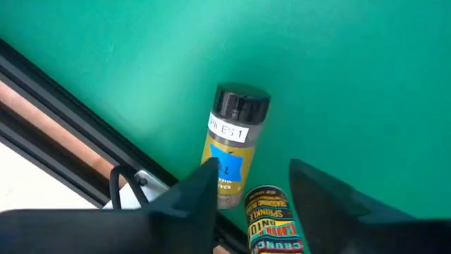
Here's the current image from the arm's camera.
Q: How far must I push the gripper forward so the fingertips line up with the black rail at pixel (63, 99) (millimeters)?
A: 106
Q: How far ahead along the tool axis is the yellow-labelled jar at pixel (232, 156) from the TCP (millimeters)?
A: 67
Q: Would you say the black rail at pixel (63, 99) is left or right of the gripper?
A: left
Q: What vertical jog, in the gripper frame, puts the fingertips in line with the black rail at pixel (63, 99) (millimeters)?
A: 11 up
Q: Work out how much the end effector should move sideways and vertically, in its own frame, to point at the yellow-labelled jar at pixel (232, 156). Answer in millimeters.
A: 6 left, then 27 down
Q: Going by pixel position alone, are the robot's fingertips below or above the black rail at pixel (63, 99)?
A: below
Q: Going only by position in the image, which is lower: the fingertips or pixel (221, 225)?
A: pixel (221, 225)
